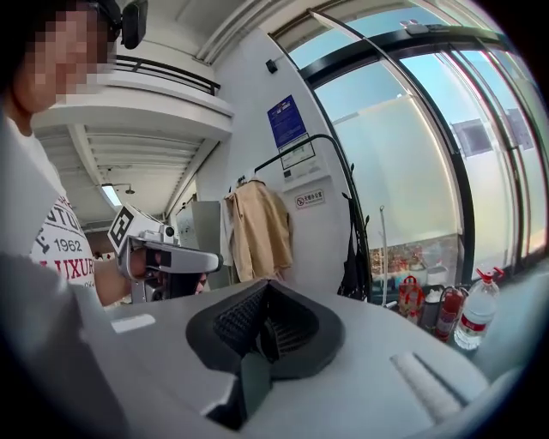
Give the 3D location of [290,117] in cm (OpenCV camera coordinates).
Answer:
(16.0, -91.0, 100.5)

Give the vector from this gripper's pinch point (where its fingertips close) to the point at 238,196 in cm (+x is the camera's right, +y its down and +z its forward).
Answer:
(-22.8, -19.2, 75.2)

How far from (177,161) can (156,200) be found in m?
2.456

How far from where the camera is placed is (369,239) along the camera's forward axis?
3.440 feet

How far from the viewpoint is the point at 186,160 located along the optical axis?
2.263 m

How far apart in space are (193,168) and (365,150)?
2.856m

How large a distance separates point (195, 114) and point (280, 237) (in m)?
1.707

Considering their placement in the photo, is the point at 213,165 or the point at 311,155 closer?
the point at 311,155

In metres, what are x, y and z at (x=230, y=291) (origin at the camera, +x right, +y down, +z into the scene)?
(-0.031, 0.054, 0.085)

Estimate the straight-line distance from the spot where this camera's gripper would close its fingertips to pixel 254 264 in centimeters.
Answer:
79.1

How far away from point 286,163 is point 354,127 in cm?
81.2

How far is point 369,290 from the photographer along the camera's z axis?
1.896 ft

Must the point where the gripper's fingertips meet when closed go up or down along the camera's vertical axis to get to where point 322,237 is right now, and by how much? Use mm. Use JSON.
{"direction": "down", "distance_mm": 106}

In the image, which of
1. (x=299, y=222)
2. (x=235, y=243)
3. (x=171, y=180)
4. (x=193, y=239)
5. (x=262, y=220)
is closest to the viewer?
(x=235, y=243)

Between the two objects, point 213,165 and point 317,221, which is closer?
point 317,221

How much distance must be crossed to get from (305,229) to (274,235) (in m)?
0.279

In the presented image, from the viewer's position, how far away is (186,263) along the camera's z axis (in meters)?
0.148

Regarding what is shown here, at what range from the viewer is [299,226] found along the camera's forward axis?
3.676 ft

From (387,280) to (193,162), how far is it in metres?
3.326

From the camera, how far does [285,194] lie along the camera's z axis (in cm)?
118.7

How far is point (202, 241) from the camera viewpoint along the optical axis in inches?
60.20

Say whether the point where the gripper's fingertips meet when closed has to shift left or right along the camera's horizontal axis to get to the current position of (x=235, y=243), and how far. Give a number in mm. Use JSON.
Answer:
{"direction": "left", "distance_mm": 259}

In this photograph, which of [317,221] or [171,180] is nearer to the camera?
[317,221]

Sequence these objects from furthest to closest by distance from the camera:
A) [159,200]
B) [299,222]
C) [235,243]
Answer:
[159,200] > [299,222] > [235,243]

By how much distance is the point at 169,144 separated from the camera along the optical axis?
1.657 metres

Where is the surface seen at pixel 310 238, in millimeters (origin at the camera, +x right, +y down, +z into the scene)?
(315, 183, 1066)

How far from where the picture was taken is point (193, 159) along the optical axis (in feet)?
7.368
